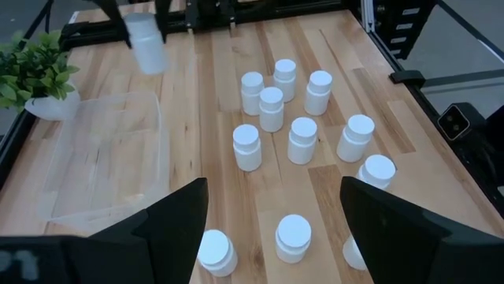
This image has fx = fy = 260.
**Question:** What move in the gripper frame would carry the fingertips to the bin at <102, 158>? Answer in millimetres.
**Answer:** left 268 mm, down 113 mm, forward 299 mm

